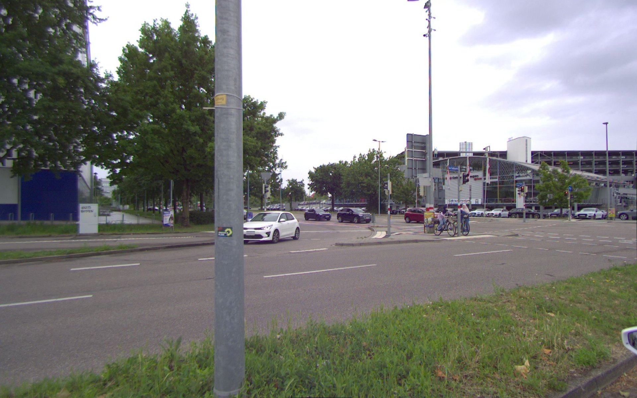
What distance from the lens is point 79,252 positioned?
417 inches

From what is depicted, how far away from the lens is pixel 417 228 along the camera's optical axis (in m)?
22.4

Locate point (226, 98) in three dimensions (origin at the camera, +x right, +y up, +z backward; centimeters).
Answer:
(-59, 62, -205)

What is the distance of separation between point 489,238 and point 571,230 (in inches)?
311

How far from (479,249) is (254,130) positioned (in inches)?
762

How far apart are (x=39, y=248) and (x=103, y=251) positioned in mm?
1715

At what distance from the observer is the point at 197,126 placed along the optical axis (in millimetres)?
21907

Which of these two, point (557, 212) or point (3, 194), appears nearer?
point (3, 194)

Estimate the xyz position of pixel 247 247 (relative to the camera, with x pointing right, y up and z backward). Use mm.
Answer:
(-2666, -1606, -11914)

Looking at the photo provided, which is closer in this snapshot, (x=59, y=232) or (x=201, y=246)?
(x=201, y=246)

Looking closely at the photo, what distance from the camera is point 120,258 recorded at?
9433mm

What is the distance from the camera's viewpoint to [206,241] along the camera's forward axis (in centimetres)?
1450

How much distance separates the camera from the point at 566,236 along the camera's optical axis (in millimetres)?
15531

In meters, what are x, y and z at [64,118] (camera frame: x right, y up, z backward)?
(-14.32, 4.44, -18.26)

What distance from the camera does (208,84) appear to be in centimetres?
207

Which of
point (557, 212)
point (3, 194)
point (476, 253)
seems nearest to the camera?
point (476, 253)

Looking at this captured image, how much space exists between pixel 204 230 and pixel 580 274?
17.9 metres

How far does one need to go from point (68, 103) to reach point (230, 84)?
20.8m

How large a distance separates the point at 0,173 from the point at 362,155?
5354cm

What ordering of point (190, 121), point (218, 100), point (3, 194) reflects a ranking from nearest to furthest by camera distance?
point (218, 100) → point (190, 121) → point (3, 194)

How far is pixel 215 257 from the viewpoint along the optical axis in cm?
941

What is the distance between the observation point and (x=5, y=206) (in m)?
29.0

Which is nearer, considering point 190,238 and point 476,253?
point 476,253
